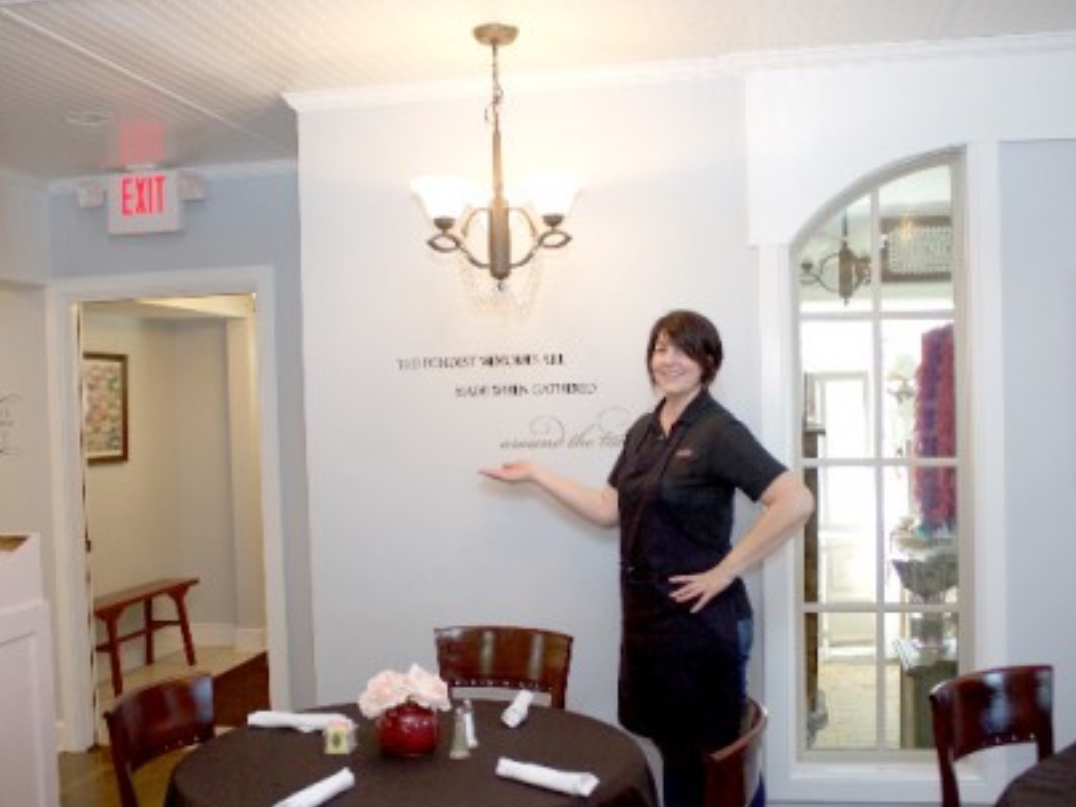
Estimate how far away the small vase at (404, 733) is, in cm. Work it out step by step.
Opposite edges: (375, 730), (440, 730)
True size ≈ 13.5 cm
Size in pixels = 440 - 375 = 65 px
Focal length ≈ 1000 px
Distance from the camera = focal length * true size / size in pixels = 1000 * 13.5 / 65 = 207.7 cm
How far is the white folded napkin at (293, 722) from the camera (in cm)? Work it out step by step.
Opposite edges: (246, 720), (352, 723)
True size ≈ 24.4 cm
Size in pixels = sqrt((352 - 246)^2 + (723 - 720)^2) = 106 px
Distance from the camera = focal length * true size / size in pixels = 1000 * 24.4 / 106 = 230.2 cm
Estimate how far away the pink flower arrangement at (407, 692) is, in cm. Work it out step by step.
Opposite edges: (357, 700), (448, 689)
True size ≈ 19.4 cm
Size in pixels = sqrt((448 - 357)^2 + (700 - 689)^2) = 92 px
Distance from the camera = focal length * true size / size in pixels = 1000 * 19.4 / 92 = 210.9 cm
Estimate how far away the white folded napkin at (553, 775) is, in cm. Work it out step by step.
Opposite edges: (495, 768), (598, 786)
True size ≈ 19.9 cm
Size in pixels = sqrt((598 - 495)^2 + (786 - 768)^2) = 105 px
Distance from the camera = focal length * true size / size in pixels = 1000 * 19.9 / 105 = 189.5 cm
